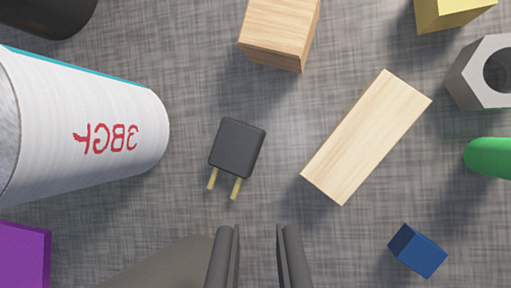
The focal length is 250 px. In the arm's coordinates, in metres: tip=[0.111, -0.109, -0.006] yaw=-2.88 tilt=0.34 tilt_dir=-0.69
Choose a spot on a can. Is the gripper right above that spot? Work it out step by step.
Can: at (72, 127)
Spot straight below the gripper: (281, 187)
Error right in the image ≈ -0.086 m
Error up in the image ≈ 0.044 m
Image right, in the arm's axes = (cos(yaw), sin(yaw)) = (cos(-2.88), sin(-2.88)) = (-0.966, -0.259)
Image up, in the arm's axes = (-sin(yaw), cos(yaw)) = (0.259, -0.966)
Move = error right · image right + error up · image up = -0.086 · (-0.966, -0.259) + 0.044 · (0.259, -0.966) = (0.094, -0.020) m
Target = tip + move = (0.111, -0.109) + (0.094, -0.020) = (0.205, -0.129) m
Distance to move = √(0.094² + (-0.020)²) = 0.096 m
Lined up (within 0.02 m)? 0.096 ≥ 0.02, so no
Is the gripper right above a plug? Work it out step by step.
Plug: at (235, 151)
Spot straight below the gripper: (281, 187)
Error right in the image ≈ -0.030 m
Error up in the image ≈ 0.028 m
Image right, in the arm's axes = (cos(yaw), sin(yaw)) = (cos(-2.88), sin(-2.88)) = (-0.966, -0.259)
Image up, in the arm's axes = (-sin(yaw), cos(yaw)) = (0.259, -0.966)
Move = error right · image right + error up · image up = -0.030 · (-0.966, -0.259) + 0.028 · (0.259, -0.966) = (0.036, -0.019) m
Target = tip + move = (0.111, -0.109) + (0.036, -0.019) = (0.147, -0.128) m
Distance to move = √(0.036² + (-0.019)²) = 0.041 m
Lined up (within 0.02 m)? 0.041 ≥ 0.02, so no
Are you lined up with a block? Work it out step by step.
Block: at (363, 136)
Spot straight below the gripper: (281, 187)
Error right in the image ≈ 0.049 m
Error up in the image ≈ 0.038 m
Image right, in the arm's axes = (cos(yaw), sin(yaw)) = (cos(-2.88), sin(-2.88)) = (-0.966, -0.259)
Image up, in the arm's axes = (-sin(yaw), cos(yaw)) = (0.259, -0.966)
Move = error right · image right + error up · image up = 0.049 · (-0.966, -0.259) + 0.038 · (0.259, -0.966) = (-0.037, -0.049) m
Target = tip + move = (0.111, -0.109) + (-0.037, -0.049) = (0.074, -0.158) m
Distance to move = √((-0.037)² + (-0.049)²) = 0.061 m
Lined up (within 0.02 m)? 0.061 ≥ 0.02, so no
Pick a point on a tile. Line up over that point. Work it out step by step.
Tile: at (24, 256)
Spot straight below the gripper: (281, 187)
Error right in the image ≈ -0.232 m
Error up in the image ≈ -0.068 m
Image right, in the arm's axes = (cos(yaw), sin(yaw)) = (cos(-2.88), sin(-2.88)) = (-0.966, -0.259)
Image up, in the arm's axes = (-sin(yaw), cos(yaw)) = (0.259, -0.966)
Move = error right · image right + error up · image up = -0.232 · (-0.966, -0.259) + (-0.068) · (0.259, -0.966) = (0.207, 0.126) m
Target = tip + move = (0.111, -0.109) + (0.207, 0.126) = (0.318, 0.017) m
Distance to move = √(0.207² + 0.126²) = 0.242 m
Lined up already (within 0.02 m)? 0.242 ≥ 0.02, so no
